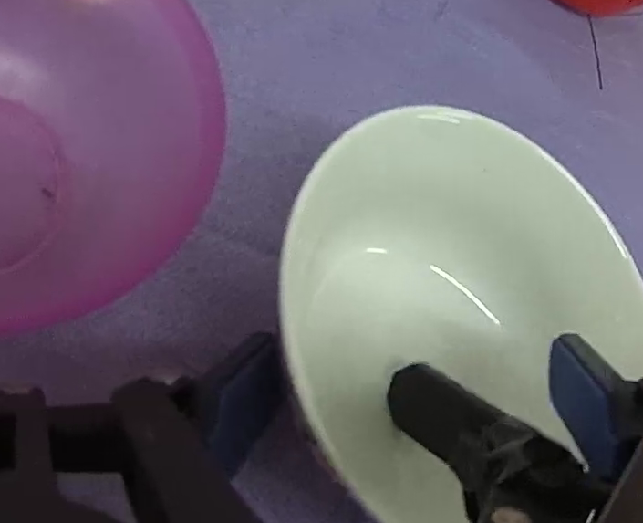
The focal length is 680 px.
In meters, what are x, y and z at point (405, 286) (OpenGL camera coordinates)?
(0.022, -0.006, -0.176)

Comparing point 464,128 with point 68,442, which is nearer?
point 68,442

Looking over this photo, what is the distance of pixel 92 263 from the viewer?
0.119 meters

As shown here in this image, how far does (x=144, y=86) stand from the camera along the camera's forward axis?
0.144 meters

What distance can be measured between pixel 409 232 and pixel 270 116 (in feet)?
0.192

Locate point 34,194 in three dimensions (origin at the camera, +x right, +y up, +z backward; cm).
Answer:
(-7.0, 1.4, -15.3)

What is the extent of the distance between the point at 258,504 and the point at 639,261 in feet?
0.661

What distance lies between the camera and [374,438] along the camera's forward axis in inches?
6.04

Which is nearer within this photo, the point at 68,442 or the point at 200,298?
the point at 68,442

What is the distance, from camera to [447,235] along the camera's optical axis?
177 millimetres

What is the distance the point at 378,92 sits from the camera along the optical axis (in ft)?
0.755

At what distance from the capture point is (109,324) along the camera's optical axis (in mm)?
152

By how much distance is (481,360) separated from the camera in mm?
178

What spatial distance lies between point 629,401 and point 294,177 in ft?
0.383

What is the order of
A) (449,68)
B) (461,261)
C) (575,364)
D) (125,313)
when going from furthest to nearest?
(449,68) → (461,261) → (125,313) → (575,364)

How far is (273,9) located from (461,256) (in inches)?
4.23

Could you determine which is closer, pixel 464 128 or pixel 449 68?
pixel 464 128

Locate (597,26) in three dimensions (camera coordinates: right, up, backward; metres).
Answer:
(0.158, 0.135, -0.353)

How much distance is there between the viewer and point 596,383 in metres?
0.121

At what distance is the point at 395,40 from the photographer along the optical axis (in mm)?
247

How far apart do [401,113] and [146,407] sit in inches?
3.33

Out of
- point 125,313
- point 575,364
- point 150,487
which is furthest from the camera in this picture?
point 125,313

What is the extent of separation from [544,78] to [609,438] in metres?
0.221
